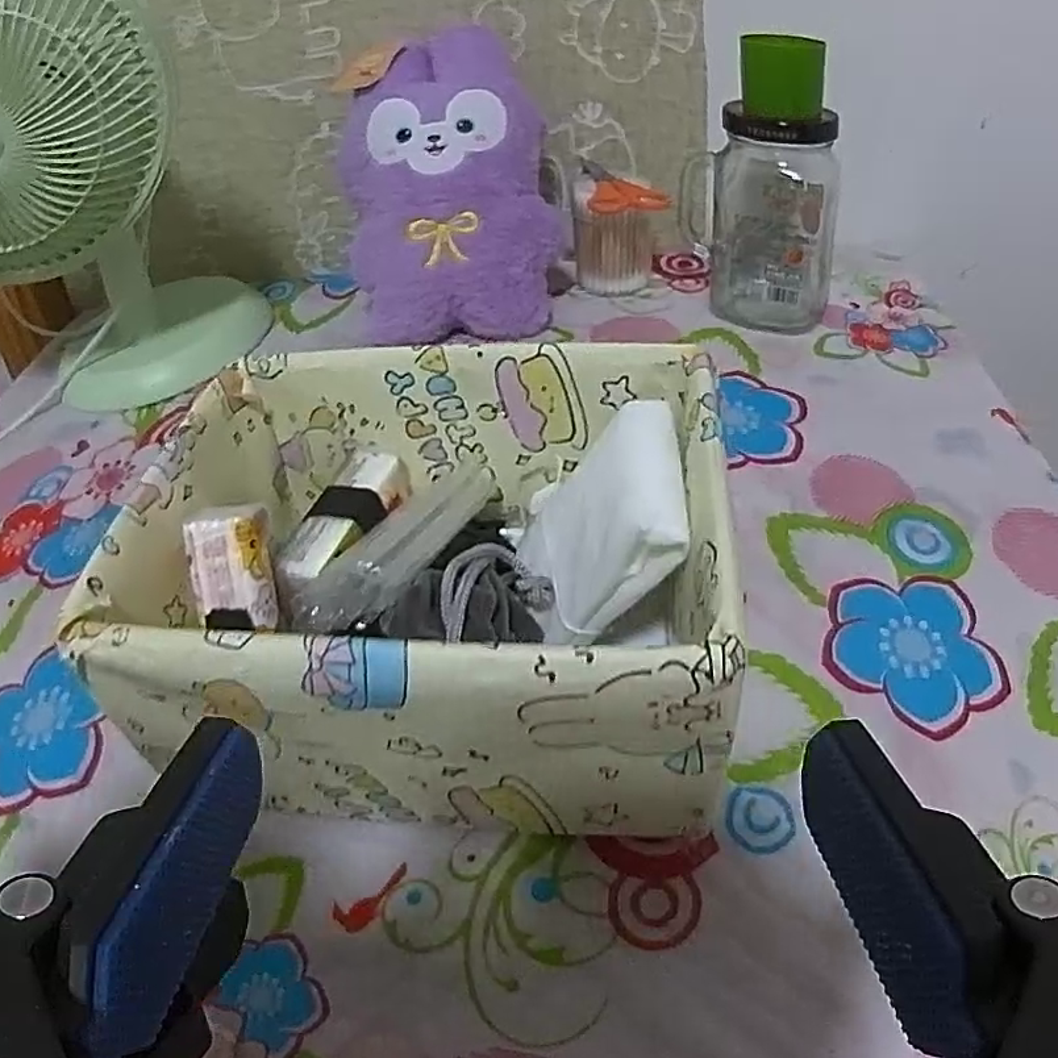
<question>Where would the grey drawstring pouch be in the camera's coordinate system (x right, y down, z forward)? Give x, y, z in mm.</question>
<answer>(-18, 28, 254)</answer>
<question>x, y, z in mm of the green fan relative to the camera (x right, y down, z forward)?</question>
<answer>(-274, -197, 331)</answer>
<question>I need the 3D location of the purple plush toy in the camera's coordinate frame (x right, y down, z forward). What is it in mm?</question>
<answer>(-47, -194, 462)</answer>
